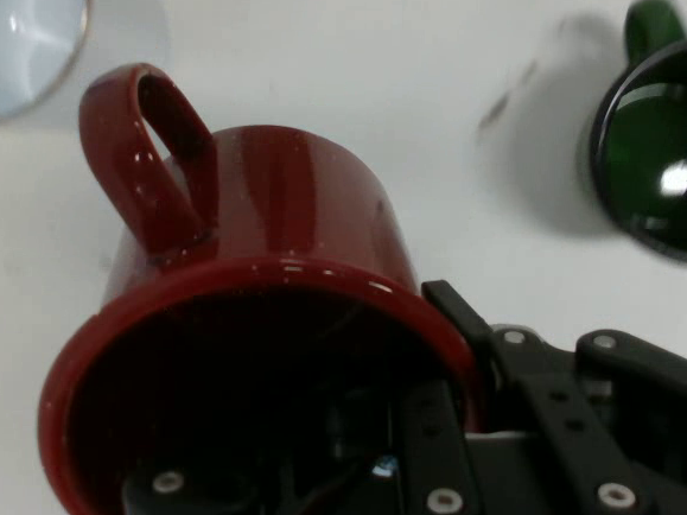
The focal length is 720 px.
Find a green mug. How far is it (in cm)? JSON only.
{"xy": [644, 169], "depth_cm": 34.6}
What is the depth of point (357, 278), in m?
0.133
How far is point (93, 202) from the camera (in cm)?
38.4
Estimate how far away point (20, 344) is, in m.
0.398
